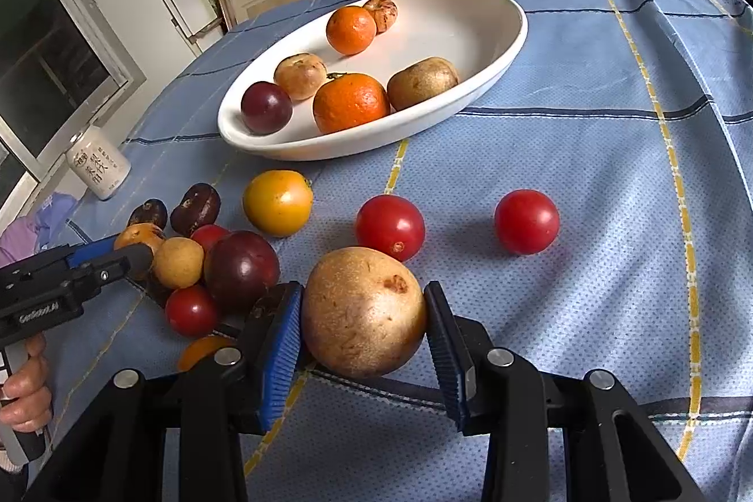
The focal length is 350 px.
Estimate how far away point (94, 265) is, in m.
0.17
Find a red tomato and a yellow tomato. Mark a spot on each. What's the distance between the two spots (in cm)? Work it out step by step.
Red tomato: pixel (390, 223), depth ≈ 14.7 cm
Yellow tomato: pixel (276, 197), depth ≈ 17.8 cm
Offset across the image ≈ 5.8 cm
Depth offset = 17.8 - 14.7 = 3.1 cm
Total distance = √(offset across the image² + depth offset²) = √(5.8² + 3.1²) = 6.6 cm
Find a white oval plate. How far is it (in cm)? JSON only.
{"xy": [476, 27], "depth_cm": 26.5}
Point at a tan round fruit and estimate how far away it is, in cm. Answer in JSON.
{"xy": [364, 308], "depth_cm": 10.2}
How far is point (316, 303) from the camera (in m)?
0.11
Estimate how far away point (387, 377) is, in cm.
12.8
